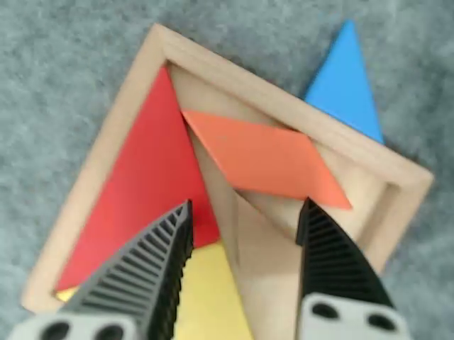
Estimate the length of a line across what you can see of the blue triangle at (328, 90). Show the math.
True span ≈ 2.1 cm
Opposite edges: (305, 96), (368, 81)
Span in the image = √((368 - 305)² + (96 - 81)²) = 65 px
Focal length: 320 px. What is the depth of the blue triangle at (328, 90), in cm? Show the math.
Depth = focal length · true span / span in the image = 320 · 2.1 / 65 = 10.3 cm
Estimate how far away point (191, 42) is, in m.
0.107
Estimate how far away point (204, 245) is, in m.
0.119
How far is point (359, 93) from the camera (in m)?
0.109
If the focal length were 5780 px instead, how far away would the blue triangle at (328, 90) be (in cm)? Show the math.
Depth = focal length · true span / span in the image = 5780 · 2.1 / 65 = 186.7 cm
